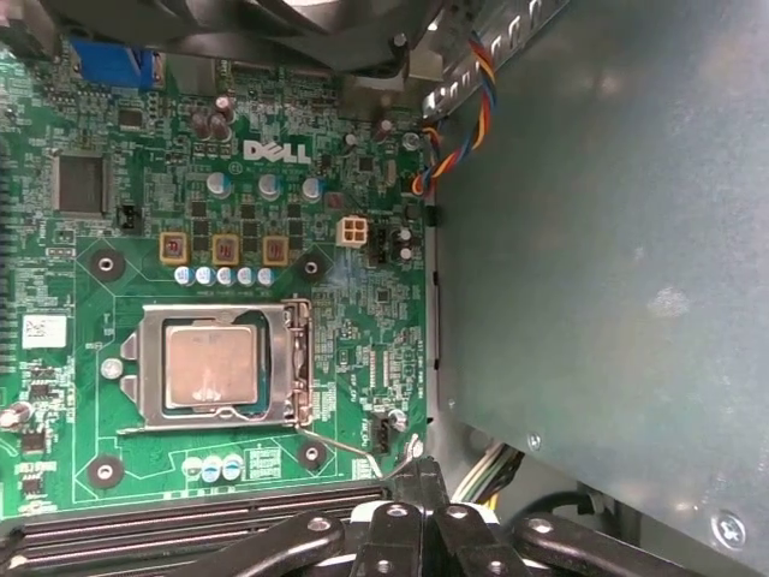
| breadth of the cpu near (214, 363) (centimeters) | 3.3 |
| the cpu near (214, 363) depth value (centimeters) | 17.5 |
